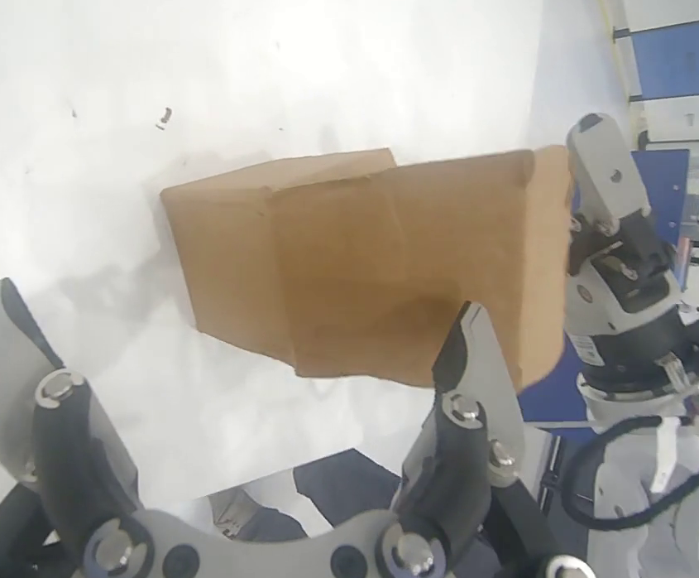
Does pixel (304, 82) lie beyond 200 mm of the camera? Return a boolean.
True
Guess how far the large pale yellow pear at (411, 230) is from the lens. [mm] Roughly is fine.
No large pale yellow pear in view, so I can't say.
Can the camera see the white desk right now? Return a boolean.
True
